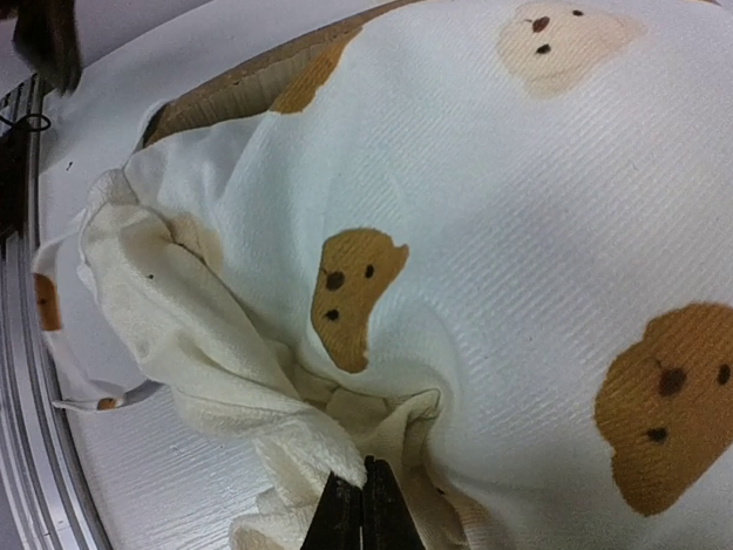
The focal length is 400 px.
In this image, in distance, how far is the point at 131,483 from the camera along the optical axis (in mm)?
231

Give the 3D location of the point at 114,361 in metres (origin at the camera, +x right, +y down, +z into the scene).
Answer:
(-0.196, 0.068, 0.268)

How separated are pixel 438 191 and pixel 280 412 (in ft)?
0.216

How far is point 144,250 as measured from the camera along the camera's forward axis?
4.55 inches

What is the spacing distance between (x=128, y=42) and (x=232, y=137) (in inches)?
20.65

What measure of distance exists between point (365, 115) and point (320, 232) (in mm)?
35

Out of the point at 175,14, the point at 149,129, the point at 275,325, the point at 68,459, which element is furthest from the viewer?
the point at 175,14

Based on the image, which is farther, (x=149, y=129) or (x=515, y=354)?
(x=149, y=129)

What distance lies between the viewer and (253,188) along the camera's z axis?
117 millimetres

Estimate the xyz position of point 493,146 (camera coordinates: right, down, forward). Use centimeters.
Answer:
(2.8, -2.9, 8.3)

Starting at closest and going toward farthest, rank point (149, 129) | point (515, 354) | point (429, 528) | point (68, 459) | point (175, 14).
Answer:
point (515, 354) < point (429, 528) < point (149, 129) < point (68, 459) < point (175, 14)

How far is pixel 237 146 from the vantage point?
0.422 ft

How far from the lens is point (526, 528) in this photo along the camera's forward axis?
7.2 centimetres

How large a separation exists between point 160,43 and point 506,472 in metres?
0.590

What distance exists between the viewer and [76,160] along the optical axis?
35.9 centimetres

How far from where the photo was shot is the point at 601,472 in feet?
0.200

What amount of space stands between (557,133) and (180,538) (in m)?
0.305

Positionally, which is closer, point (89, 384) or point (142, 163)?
point (142, 163)

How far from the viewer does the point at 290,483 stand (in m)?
0.091

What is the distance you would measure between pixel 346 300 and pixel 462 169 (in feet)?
0.140

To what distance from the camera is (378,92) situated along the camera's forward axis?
4.08 inches

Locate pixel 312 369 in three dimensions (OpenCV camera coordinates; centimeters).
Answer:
(-1.6, 2.8, 11.5)

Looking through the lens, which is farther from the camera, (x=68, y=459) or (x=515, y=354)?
(x=68, y=459)
